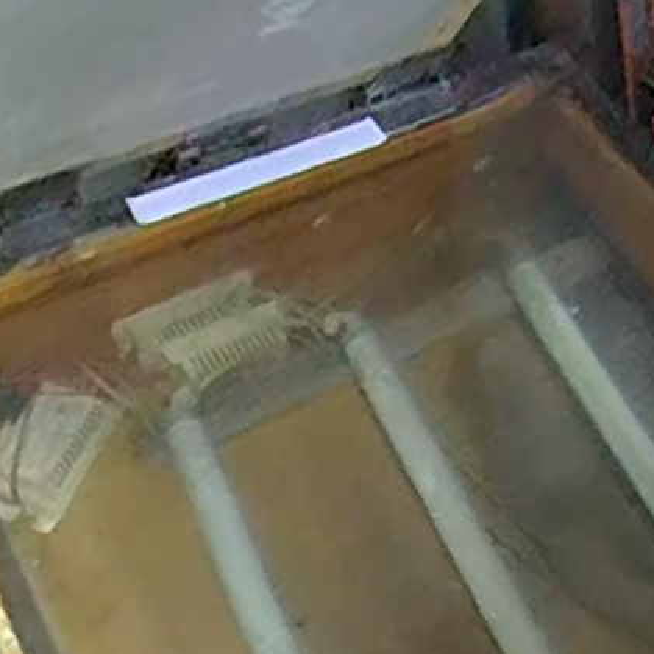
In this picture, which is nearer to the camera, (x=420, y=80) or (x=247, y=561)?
(x=247, y=561)

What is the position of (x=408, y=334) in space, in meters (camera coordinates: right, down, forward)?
(0.061, 0.007, 0.771)

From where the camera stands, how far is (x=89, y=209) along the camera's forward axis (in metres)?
0.624

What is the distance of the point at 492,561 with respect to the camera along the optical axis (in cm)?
58.8

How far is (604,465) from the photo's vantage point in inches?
25.83

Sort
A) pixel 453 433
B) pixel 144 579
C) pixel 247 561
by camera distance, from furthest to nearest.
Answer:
pixel 453 433
pixel 144 579
pixel 247 561

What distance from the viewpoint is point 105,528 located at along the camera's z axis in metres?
0.678

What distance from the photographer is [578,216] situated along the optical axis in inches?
29.98

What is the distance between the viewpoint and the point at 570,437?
68.6 centimetres

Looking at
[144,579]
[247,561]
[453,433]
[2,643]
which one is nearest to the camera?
[2,643]

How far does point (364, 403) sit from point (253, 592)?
0.500 feet

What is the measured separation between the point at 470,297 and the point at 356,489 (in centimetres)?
19.9

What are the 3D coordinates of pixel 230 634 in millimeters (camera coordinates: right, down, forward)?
(-58, 186, 616)

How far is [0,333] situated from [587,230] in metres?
0.412

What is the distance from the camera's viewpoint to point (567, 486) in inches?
26.34

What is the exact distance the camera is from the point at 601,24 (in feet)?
2.655

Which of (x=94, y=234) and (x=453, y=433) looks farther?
(x=453, y=433)

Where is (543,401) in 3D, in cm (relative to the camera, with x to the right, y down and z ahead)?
(15.3, 5.3, 71.7)

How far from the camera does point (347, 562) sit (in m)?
0.666

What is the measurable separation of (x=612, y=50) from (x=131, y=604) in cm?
54.4

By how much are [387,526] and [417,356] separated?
0.507 ft

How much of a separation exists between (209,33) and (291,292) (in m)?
0.249
